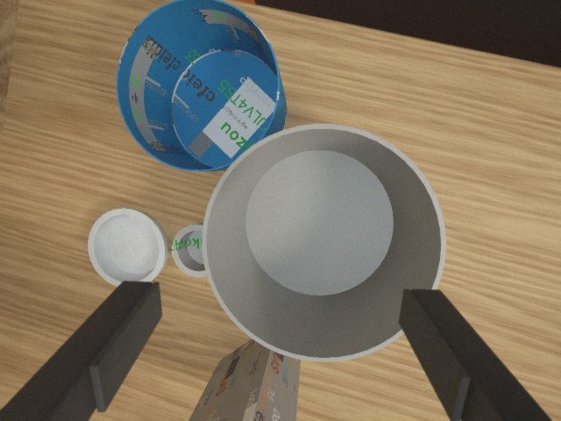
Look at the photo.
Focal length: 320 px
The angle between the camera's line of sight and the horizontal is 81°.
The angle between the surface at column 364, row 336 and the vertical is 1°.
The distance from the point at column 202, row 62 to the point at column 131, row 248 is 16.2 cm.
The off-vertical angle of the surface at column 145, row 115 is 2°.
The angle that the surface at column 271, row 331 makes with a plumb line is 1°.
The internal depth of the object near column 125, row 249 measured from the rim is 1.3 cm.
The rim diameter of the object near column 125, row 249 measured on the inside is 5.5 cm.
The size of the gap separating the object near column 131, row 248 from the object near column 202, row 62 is 5.6 cm.
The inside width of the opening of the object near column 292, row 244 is 12.3 cm.
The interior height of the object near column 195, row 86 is 6.9 cm.
